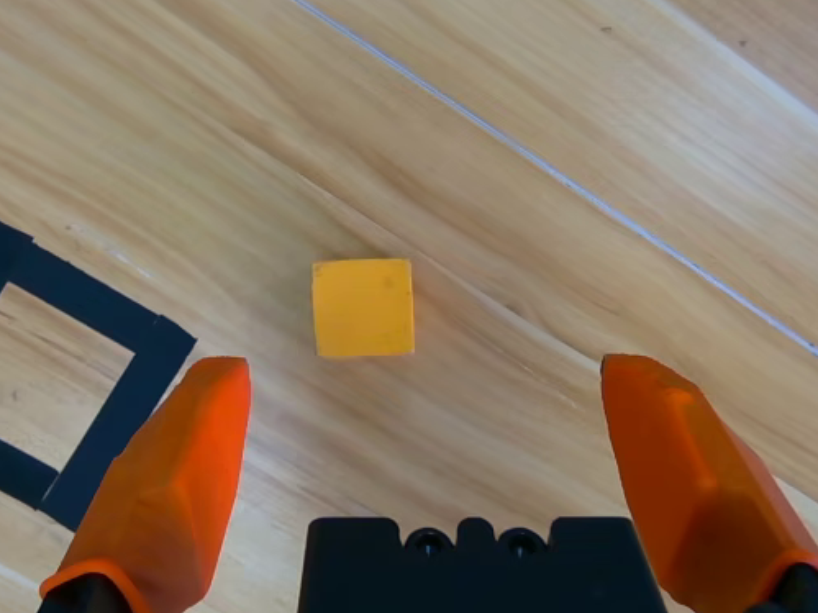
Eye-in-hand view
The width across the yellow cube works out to 1.6 inches.
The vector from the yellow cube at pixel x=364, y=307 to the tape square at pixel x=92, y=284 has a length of 4.9 inches.
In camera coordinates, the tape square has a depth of 11.1 inches.
